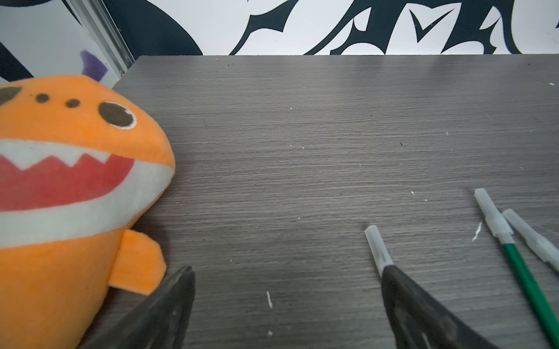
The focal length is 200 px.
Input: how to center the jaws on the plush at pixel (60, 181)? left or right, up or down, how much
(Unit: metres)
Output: 0.125 meters left and 0.033 meters up in the end effector's frame.
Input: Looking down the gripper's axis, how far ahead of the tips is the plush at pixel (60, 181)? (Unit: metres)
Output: 0.031 meters from the fingertips.
